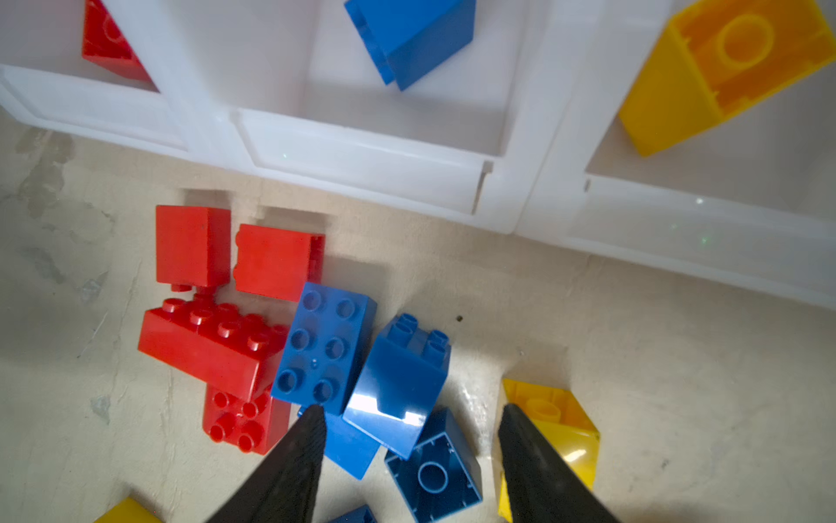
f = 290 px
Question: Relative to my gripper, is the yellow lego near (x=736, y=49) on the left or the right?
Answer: Right, I think.

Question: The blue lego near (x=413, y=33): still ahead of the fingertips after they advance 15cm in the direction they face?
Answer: No

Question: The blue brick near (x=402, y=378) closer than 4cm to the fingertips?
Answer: Yes

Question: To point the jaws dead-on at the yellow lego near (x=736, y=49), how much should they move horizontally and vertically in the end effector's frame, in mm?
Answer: Shift 94mm to the right and 99mm up.

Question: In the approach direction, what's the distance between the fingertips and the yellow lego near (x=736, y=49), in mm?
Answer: 38mm or so.

